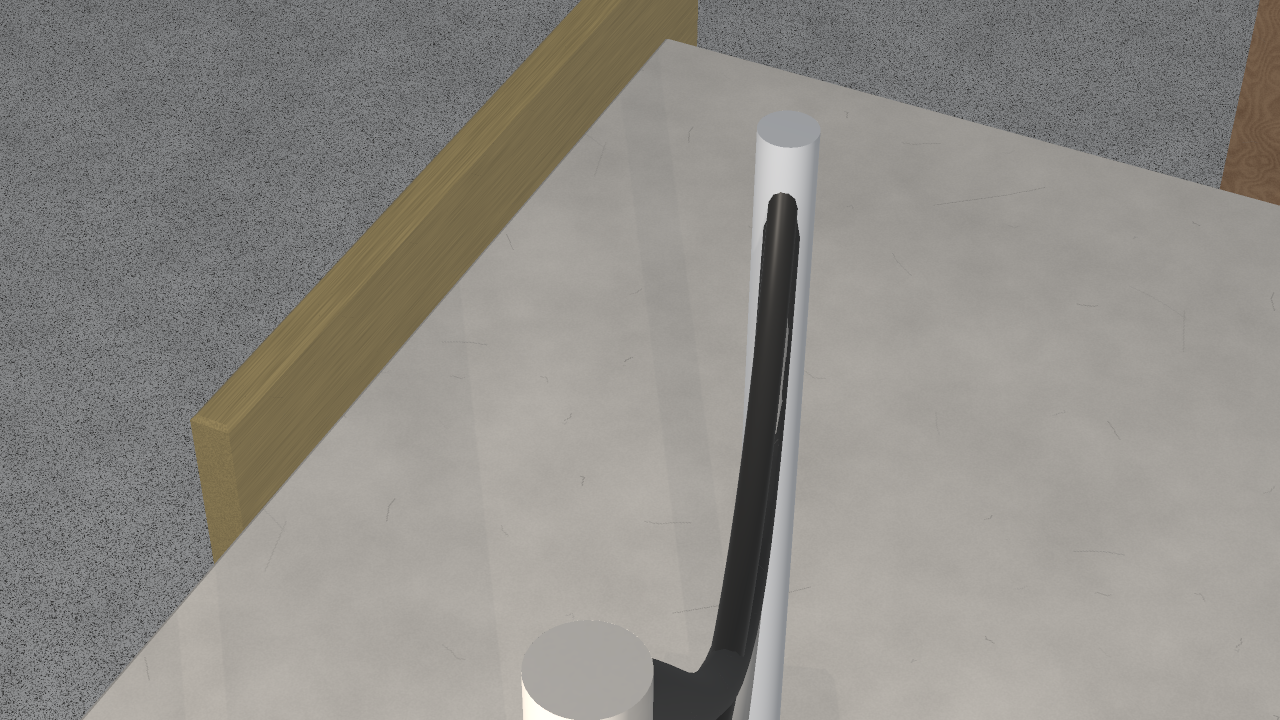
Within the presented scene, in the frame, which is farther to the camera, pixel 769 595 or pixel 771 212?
pixel 769 595

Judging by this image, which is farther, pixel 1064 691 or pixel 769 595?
pixel 1064 691

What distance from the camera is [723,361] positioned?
896mm

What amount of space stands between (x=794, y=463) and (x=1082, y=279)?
0.385 m

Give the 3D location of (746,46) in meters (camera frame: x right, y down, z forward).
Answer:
(0.119, -0.351, 2.598)

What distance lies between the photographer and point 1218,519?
833 mm

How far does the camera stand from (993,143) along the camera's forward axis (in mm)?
1005

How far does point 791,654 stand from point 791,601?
2.4cm

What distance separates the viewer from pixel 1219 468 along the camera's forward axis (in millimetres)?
853

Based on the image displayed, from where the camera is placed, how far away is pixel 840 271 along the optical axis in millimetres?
938

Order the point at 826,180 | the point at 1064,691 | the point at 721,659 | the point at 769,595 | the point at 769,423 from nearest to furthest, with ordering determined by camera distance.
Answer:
the point at 721,659
the point at 769,423
the point at 769,595
the point at 1064,691
the point at 826,180

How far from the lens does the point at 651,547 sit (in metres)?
0.821

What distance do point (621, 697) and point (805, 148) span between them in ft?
1.036

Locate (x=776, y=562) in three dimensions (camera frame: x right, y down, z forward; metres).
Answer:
(0.035, 0.052, 0.601)

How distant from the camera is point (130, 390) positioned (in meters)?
2.162

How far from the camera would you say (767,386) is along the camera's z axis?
519 mm

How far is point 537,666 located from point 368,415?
0.666m

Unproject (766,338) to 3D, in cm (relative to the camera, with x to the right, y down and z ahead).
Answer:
(2.8, -0.5, 52.3)

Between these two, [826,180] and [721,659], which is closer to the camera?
[721,659]

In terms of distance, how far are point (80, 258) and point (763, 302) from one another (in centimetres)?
187.9

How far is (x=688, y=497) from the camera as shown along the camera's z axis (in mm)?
840

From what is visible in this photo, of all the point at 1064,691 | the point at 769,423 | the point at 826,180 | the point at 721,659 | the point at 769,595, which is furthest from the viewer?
the point at 826,180

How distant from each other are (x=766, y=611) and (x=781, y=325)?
116 mm
